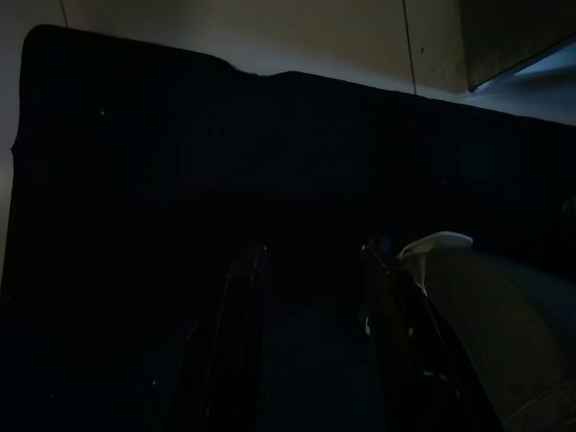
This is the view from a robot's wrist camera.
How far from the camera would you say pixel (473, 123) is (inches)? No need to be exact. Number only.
24
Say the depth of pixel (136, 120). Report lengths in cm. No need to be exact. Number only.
66
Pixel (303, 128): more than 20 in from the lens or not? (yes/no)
Yes
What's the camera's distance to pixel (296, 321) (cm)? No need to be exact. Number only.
64
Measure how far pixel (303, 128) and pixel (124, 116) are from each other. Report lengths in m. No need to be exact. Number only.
0.33
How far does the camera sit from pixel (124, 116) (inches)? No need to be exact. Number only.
26
